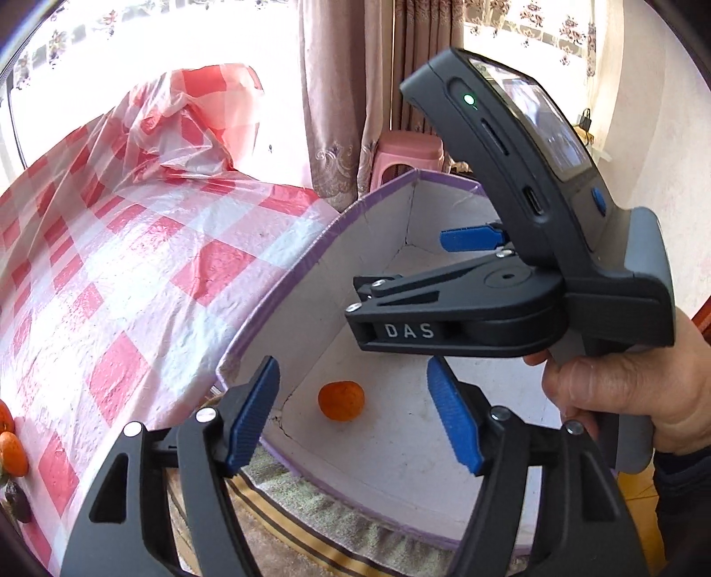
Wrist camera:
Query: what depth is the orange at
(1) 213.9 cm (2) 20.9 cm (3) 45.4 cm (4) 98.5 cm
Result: (2) 20.9 cm
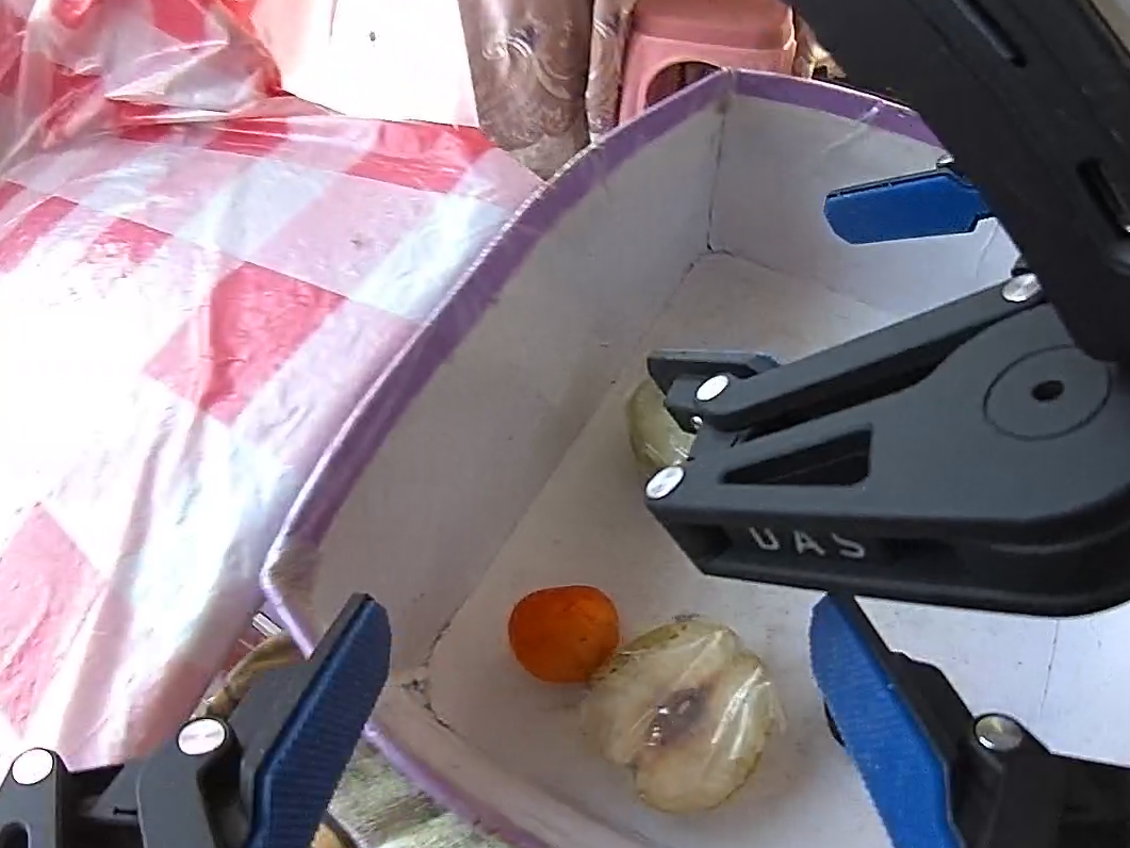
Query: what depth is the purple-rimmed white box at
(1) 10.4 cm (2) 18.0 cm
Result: (2) 18.0 cm
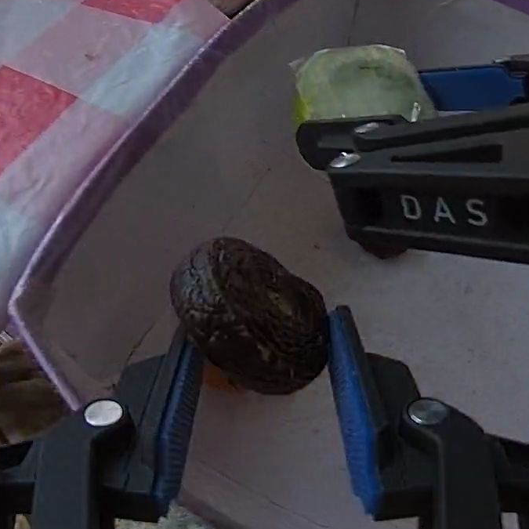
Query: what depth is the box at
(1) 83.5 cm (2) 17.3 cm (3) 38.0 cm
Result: (2) 17.3 cm
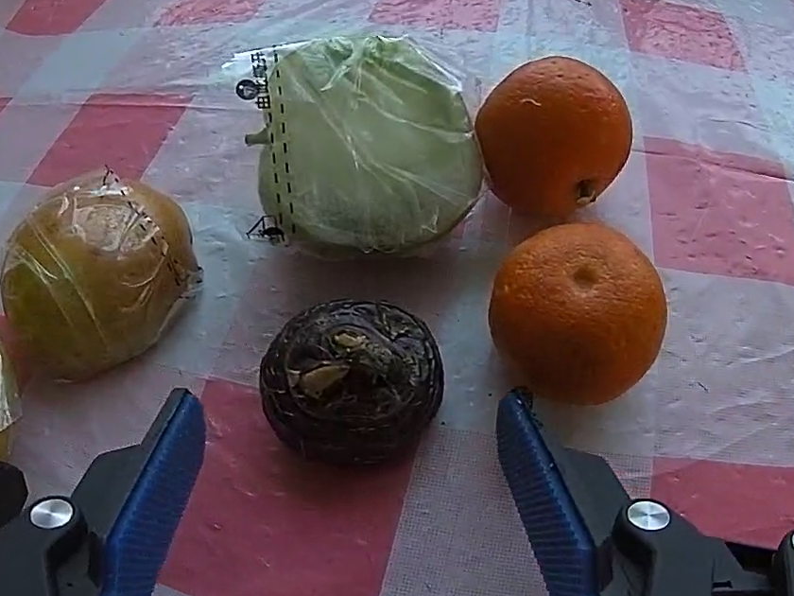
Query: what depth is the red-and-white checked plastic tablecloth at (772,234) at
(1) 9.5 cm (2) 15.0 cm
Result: (2) 15.0 cm
